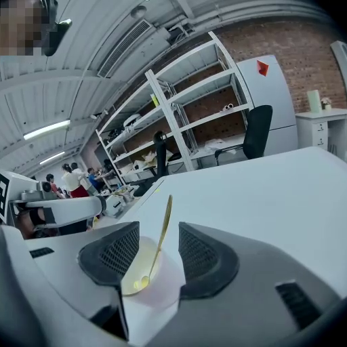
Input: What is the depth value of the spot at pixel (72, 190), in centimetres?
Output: 159.0 cm
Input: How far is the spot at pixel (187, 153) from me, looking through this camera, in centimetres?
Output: 151.4 cm
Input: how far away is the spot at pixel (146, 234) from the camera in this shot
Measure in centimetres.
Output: 25.8 cm
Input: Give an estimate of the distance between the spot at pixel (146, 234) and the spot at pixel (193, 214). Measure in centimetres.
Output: 14.5 cm
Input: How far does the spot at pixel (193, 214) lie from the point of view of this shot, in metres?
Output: 0.274 m
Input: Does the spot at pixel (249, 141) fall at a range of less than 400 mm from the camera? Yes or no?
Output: No
